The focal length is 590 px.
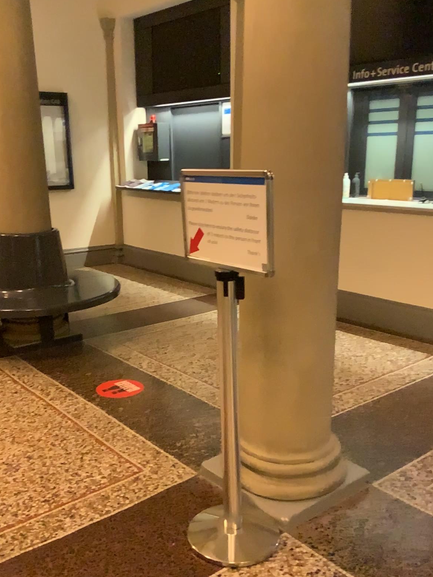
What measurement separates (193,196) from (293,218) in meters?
0.39

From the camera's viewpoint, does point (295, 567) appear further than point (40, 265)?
No

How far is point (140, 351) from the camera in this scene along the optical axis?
429 cm

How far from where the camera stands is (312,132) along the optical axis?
2105 mm

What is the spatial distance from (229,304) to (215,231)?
0.41m

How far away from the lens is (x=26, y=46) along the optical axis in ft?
13.5

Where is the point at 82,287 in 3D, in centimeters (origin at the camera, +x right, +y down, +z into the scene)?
(-99, -1, 430)

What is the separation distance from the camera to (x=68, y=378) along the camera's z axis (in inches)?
148

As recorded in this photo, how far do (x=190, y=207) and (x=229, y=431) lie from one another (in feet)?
2.93

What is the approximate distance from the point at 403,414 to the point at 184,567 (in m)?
1.68

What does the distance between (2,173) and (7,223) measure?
0.35 meters

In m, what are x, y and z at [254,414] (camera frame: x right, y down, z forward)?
(0.15, 0.52, 2.39)

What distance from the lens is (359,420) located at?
318 cm

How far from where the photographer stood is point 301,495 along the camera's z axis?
2.36m

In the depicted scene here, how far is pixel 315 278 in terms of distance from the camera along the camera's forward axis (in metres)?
2.26

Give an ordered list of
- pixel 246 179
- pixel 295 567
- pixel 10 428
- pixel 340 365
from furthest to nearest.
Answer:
pixel 340 365
pixel 10 428
pixel 295 567
pixel 246 179

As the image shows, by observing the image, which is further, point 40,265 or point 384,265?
point 384,265

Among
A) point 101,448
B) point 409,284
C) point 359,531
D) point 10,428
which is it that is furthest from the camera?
point 409,284

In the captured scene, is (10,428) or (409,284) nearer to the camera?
(10,428)

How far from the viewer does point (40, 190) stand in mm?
4373

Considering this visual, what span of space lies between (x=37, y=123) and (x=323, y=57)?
9.19 feet

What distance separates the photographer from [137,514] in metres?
2.34

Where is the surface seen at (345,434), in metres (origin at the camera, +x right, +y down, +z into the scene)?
(0.66, 0.75, 3.03)
